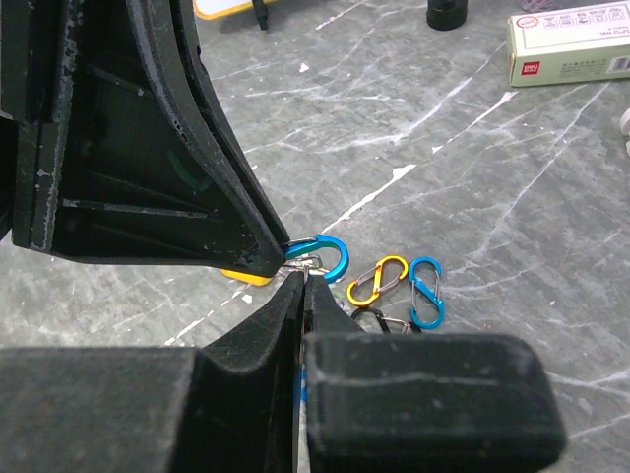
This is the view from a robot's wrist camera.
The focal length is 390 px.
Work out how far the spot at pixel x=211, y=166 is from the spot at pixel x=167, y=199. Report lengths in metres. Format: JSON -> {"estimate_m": 0.022}
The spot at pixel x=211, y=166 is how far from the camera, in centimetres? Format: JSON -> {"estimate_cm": 11.6}
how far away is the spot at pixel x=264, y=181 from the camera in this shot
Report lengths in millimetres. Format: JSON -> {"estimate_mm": 354}
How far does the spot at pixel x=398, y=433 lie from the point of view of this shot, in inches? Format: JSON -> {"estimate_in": 1.1}
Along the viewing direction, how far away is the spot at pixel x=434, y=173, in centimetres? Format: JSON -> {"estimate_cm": 32.0}
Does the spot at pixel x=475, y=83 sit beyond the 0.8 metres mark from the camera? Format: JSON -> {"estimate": false}
